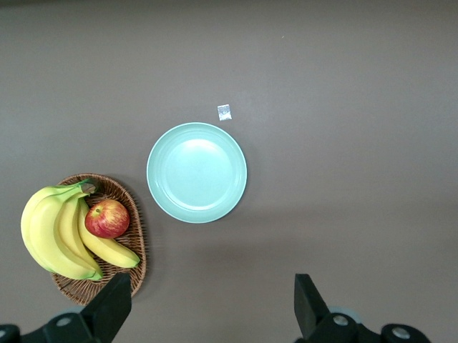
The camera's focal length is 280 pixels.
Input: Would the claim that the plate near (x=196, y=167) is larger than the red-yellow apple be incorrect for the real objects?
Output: no
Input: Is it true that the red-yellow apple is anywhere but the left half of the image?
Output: no
